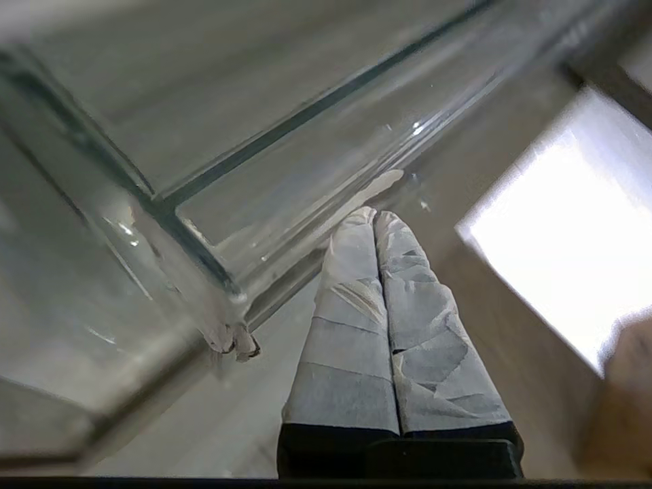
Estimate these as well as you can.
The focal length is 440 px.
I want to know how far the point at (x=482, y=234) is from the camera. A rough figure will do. about 129 centimetres
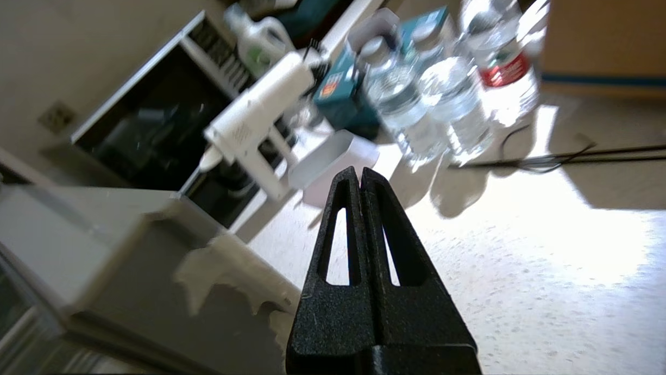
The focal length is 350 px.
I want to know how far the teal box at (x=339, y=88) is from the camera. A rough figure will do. about 69 centimetres
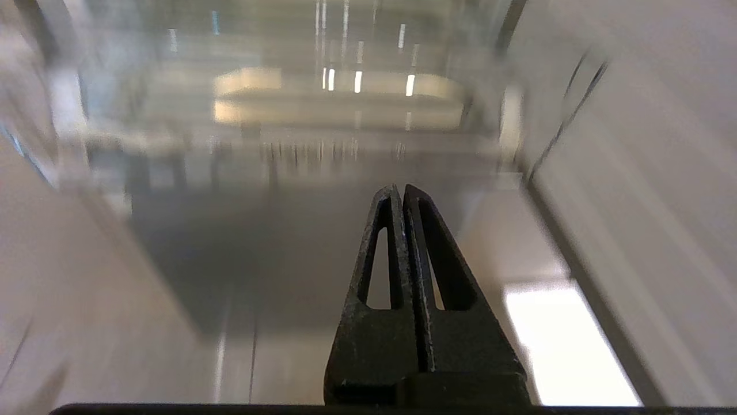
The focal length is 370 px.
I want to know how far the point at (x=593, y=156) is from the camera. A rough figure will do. about 31 centimetres
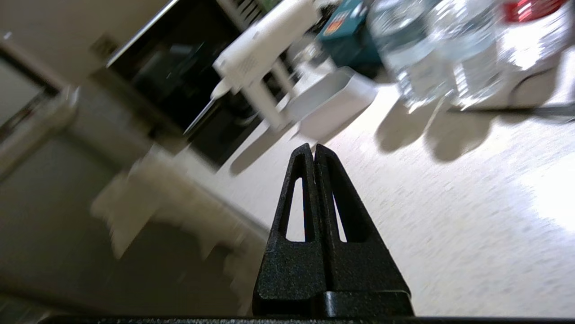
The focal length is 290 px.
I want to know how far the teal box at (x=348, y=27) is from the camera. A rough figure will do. about 57 centimetres
